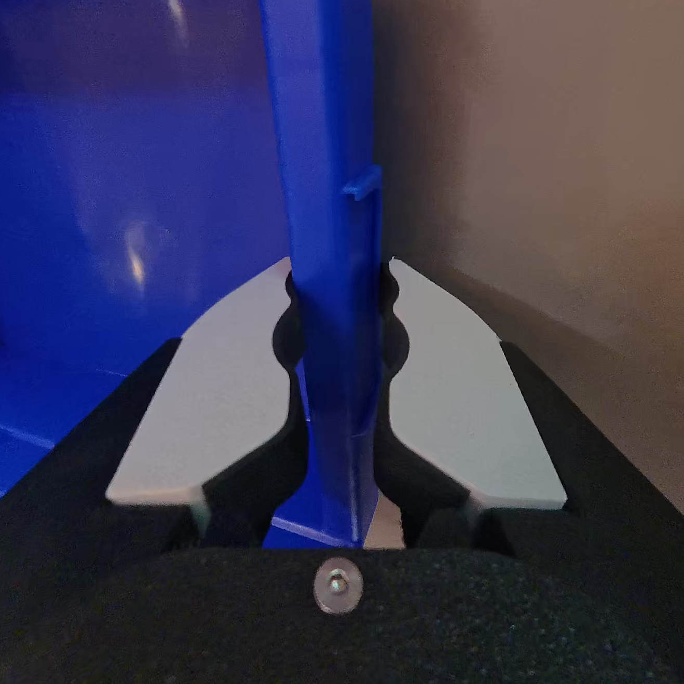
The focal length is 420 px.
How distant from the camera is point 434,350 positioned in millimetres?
92

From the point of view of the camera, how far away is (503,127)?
0.12m

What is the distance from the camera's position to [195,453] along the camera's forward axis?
0.07 meters

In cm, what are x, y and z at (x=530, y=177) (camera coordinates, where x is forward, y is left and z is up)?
(12.3, -5.8, 5.2)

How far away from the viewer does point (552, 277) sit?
0.14 metres

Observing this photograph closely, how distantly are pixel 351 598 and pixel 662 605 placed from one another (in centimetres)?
3.8

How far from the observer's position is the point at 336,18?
0.240ft

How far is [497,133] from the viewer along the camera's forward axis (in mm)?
119

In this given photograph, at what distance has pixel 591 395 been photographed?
16.0 cm

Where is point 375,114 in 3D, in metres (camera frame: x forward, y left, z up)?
(0.127, -0.011, 0.074)

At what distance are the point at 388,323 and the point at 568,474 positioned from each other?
0.166 feet

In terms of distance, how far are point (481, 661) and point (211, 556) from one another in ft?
0.10

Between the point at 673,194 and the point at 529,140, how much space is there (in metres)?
0.04

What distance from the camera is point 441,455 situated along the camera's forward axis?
7.1 cm

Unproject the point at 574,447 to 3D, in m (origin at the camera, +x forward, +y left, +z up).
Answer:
(0.073, -0.039, -0.017)

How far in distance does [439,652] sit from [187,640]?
0.088 feet

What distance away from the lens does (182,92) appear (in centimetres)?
13.8
